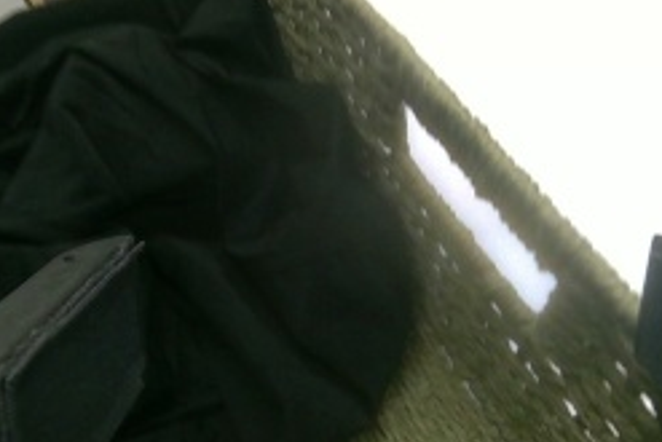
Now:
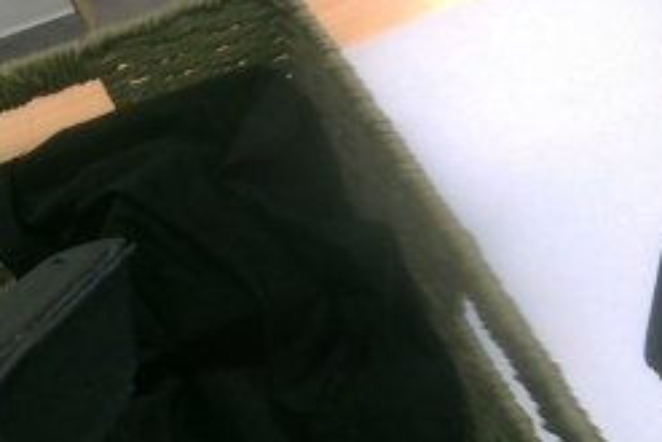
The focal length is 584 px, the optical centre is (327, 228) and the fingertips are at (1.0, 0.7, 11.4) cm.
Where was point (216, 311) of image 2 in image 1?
[168, 166]
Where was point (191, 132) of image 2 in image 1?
[148, 19]
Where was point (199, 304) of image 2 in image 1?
[152, 158]
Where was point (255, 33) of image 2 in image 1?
out of view
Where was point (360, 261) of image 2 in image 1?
[309, 121]
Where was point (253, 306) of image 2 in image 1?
[205, 162]
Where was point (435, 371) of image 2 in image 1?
[382, 222]
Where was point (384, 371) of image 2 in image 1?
[332, 222]
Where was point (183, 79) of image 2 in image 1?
out of view
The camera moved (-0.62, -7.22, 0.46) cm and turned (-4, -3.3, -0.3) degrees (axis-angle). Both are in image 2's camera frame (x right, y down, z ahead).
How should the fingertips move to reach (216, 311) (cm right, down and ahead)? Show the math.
Match in image 1: (168, 166)
Lens distortion: small
Without the rotation = (168, 166) rotated by (4, 3.3, 0.3) degrees = (203, 125)
Parallax in y = 125 - 311 = -186 px
Pixels from centre = 125 - 228 = -103 px
Depth = (focal length · move down - pixels from centre · move ahead) / parallax = (584 · (-7.22) - (-103) · 0.46) / (-186) = (-4216.48 - (-47.38)) / (-186) = -4169.1 / (-186) = 22.4 cm
Right of the camera = (x - centre x) · depth / focal length = (216 - 327) · 22.4 / 584 = -4.3 cm
Down from the camera = (y - centre y) · depth / focal length = (311 - 228) · 22.4 / 584 = 3.2 cm
Offset = (right, down, depth) - fingertips = (-4.3, 3.2, 22.4) - (1.0, 0.7, 11.4) = (-5.3, 2.5, 11.0) cm
If I closed now, would that point be between the fingertips? no
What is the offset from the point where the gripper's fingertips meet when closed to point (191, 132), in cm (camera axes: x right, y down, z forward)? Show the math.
Match in image 1: (148, 19)
Lens distortion: small
Without the rotation = (148, 19) rotated by (4, 3.3, 0.3) degrees = (181, -25)
Parallax in y = -25 - 132 = -157 px
Pixels from centre = -25 - 228 = -253 px
Depth = (focal length · move down - pixels from centre · move ahead) / parallax = (584 · (-7.22) - (-253) · 0.46) / (-157) = (-4216.48 - (-116.38)) / (-157) = -4100.1 / (-157) = 26.1 cm
Right of the camera = (x - centre x) · depth / focal length = (191 - 327) · 26.1 / 584 = -6.1 cm
Down from the camera = (y - centre y) · depth / focal length = (132 - 228) · 26.1 / 584 = -4.3 cm
Offset = (right, down, depth) - fingertips = (-6.1, -4.3, 26.1) - (1.0, 0.7, 11.4) = (-7.1, -5.0, 14.7) cm
If I closed now, would that point be between the fingertips? no
